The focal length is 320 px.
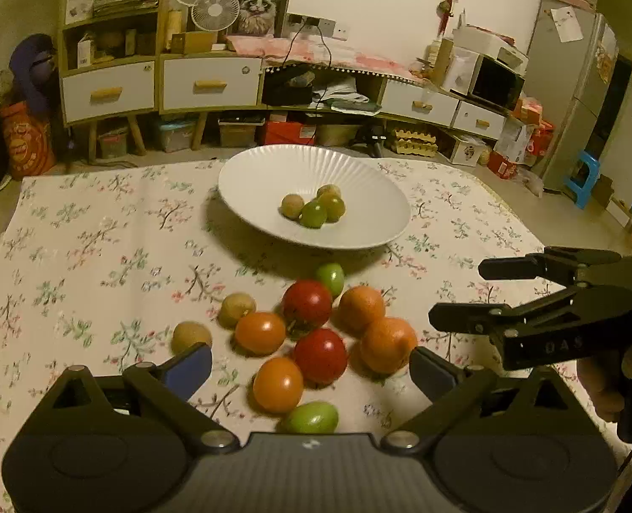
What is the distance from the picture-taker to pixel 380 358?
208 millimetres

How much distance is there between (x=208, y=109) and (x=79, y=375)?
119.1cm

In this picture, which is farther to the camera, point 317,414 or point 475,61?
point 475,61

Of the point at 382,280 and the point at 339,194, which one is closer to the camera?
the point at 382,280

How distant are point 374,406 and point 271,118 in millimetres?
1221

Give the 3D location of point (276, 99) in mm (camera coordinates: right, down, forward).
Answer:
(-151, -616, 1119)

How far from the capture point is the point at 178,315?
0.226 metres

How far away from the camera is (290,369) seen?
0.189 m

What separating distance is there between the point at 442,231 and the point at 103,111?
3.815ft

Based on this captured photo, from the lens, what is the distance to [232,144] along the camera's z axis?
1.214 m

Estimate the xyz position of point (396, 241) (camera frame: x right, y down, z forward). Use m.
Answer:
(0.093, -0.017, 0.353)

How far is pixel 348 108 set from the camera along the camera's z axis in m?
1.216

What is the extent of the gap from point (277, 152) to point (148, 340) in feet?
0.914

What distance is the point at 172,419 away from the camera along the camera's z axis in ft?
0.201

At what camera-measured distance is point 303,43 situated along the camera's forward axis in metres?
1.076

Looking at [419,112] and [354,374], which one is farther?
[419,112]

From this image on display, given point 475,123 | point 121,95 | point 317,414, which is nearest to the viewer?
point 317,414

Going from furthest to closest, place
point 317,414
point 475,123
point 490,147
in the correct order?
point 490,147 → point 475,123 → point 317,414

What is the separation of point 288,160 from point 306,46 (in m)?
0.993

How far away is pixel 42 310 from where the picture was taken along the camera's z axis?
0.192 metres

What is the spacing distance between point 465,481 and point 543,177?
238.1 centimetres

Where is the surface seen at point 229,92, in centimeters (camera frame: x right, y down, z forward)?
(-31.8, -61.7, 103.2)

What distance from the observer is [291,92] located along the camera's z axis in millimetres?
1108
